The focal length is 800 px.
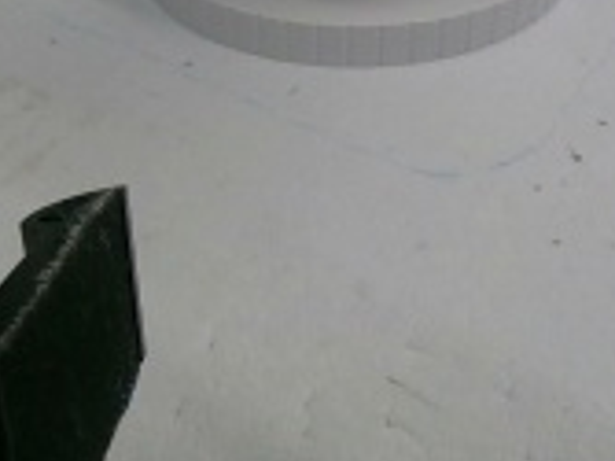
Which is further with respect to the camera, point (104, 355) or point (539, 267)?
point (539, 267)

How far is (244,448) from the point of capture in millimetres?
167

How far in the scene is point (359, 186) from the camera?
223 mm

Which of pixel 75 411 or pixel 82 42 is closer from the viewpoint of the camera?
pixel 75 411

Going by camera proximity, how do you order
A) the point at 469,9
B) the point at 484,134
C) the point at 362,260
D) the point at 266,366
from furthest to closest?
the point at 469,9
the point at 484,134
the point at 362,260
the point at 266,366

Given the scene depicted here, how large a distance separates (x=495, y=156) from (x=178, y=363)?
0.11m

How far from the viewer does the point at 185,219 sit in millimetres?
215

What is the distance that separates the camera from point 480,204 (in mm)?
216

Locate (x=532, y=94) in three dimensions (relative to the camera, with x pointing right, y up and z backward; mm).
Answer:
(70, 42, -251)

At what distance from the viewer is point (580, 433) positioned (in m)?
0.17

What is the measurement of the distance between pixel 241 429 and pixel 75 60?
152mm

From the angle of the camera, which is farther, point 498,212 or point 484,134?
point 484,134

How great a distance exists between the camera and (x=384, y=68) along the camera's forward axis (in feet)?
0.86

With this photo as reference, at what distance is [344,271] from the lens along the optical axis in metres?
0.20

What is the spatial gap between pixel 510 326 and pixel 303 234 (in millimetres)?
58

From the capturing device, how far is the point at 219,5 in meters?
0.27

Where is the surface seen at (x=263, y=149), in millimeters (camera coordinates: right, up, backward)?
(-12, 23, -235)

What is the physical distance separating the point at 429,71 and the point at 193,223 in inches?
3.80

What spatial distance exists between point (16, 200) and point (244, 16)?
95 millimetres

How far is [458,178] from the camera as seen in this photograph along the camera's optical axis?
0.22 m

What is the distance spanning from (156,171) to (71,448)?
0.483ft

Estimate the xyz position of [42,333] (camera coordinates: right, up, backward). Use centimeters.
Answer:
(-2.8, -1.1, -8.4)

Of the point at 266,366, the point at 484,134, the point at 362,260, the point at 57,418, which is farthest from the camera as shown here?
the point at 484,134
